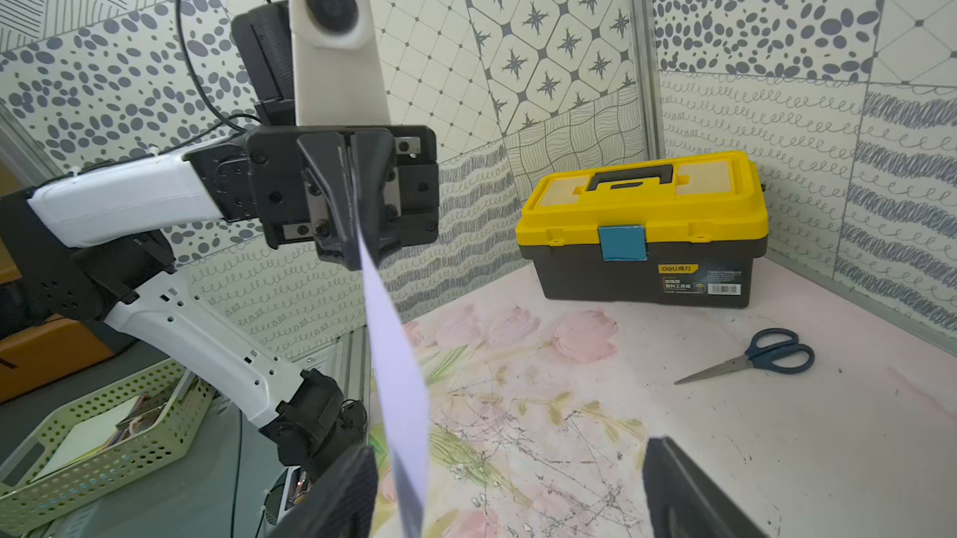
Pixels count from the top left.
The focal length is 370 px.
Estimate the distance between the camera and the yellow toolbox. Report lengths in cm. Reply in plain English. The yellow toolbox lies at roughly 52.9 centimetres from the camera.
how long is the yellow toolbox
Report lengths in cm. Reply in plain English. Measured along its longest side, the yellow toolbox is about 34.9 centimetres.
